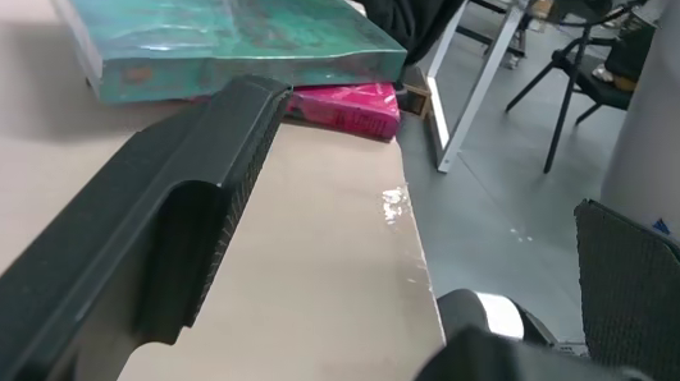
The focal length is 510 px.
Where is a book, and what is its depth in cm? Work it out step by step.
Location: (167, 30)
Edge pixels: (69, 25), (405, 56)
Apparent span = √((405 - 69)² + (56 - 25)²) = 337 px
True span ≈ 23.9 cm
Distance from the camera = focal length × true span / apparent span = 510 × 23.9 / 337 = 36.2 cm
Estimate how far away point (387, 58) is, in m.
0.415
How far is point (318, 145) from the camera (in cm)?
36.7
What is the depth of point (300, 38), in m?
0.385
